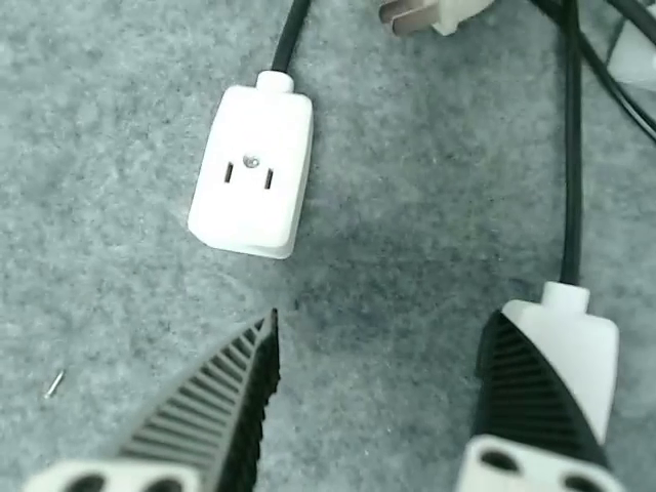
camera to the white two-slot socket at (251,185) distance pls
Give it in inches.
Maybe 5.3 in.
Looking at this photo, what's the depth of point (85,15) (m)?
0.163 m, roughly.
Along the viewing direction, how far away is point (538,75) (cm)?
Somewhere near 15.5 cm.
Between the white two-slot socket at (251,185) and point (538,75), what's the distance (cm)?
10.2 cm or so.
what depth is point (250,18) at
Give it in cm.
Maybe 16.0 cm.
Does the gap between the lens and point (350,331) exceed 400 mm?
No.
